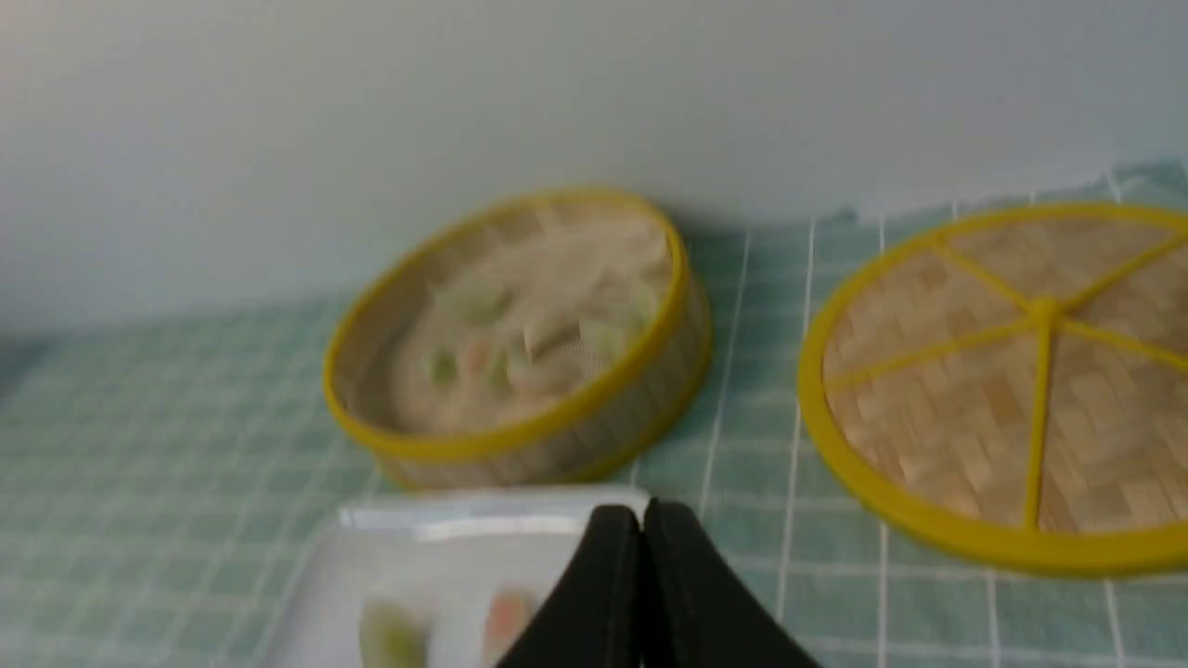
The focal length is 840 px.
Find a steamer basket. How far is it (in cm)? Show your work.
Pixel: (571, 443)
Edge pixels: (353, 437), (690, 269)
Size in the image = √((690 - 353)² + (437 - 269)²) = 377 px
Physical size ≈ 22.9 cm
Depth = focal length × physical size / size in the image = 840 × 22.9 / 377 = 51.0 cm
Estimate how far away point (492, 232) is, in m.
0.666
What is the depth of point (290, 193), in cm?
69.7
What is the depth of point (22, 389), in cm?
86.0
